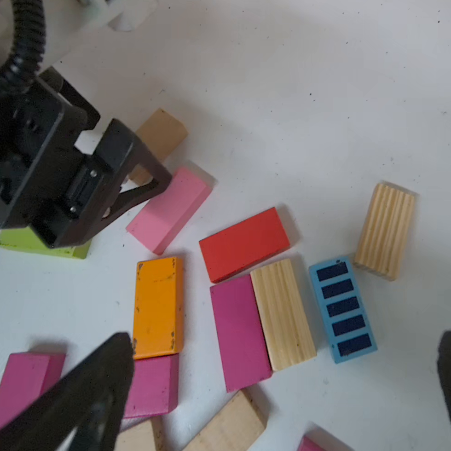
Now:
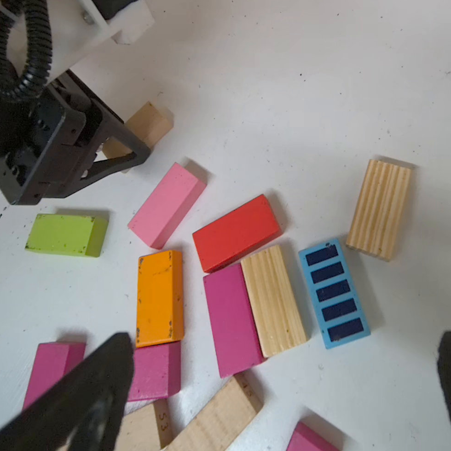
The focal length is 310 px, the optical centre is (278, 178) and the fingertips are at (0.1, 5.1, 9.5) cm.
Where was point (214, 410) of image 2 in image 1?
[220, 426]
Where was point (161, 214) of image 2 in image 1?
[165, 218]
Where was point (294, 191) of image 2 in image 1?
[303, 206]
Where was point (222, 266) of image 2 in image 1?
[228, 276]
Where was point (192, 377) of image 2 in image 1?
[190, 392]
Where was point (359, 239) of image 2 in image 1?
[368, 258]
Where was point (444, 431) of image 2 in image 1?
[443, 438]
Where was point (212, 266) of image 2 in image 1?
[219, 276]
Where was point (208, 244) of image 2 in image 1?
[215, 253]
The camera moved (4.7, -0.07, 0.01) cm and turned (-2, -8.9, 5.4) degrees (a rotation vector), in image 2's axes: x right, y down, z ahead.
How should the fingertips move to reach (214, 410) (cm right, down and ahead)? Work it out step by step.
Same point in image 1: (220, 426)
Lens distortion: small
Without the rotation = (220, 426) rotated by (2, 8.9, -5.4) degrees = (292, 408)
Disparity in x = 292 - 214 = 78 px
Pixels from centre = 292 - 278 = 14 px
Depth = (focal length * move right - pixels from centre * move ahead) / disparity = (310 * 4.7 - 14 * 0.01) / 78 = (1457 - 0.14) / 78 = 1456.86 / 78 = 18.7 cm
Right of the camera ≈ -3.9 cm
Down from the camera ≈ 13.1 cm
From the fingertips = (right, down, depth) - fingertips = (-3.9, 13.1, 18.7) - (0.1, 5.1, 9.5) = (-4.0, 8.0, 9.2) cm
Between the fingers? no
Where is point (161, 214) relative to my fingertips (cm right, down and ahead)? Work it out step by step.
Same point in image 1: (165, 218)
Lens distortion: small
Without the rotation = (165, 218) rotated by (2, 8.9, -5.4) degrees = (221, 213)
Disparity in x = 221 - 161 = 60 px
Pixels from centre = 221 - 278 = -57 px
Depth = (focal length * move right - pixels from centre * move ahead) / disparity = (310 * 4.7 - (-57) * 0.01) / 60 = (1457 - (-0.57)) / 60 = 1457.57 / 60 = 24.3 cm
Right of the camera ≈ -9.2 cm
Down from the camera ≈ 2.6 cm
From the fingertips = (right, down, depth) - fingertips = (-9.2, 2.6, 24.3) - (0.1, 5.1, 9.5) = (-9.3, -2.5, 14.8) cm
Between the fingers? no
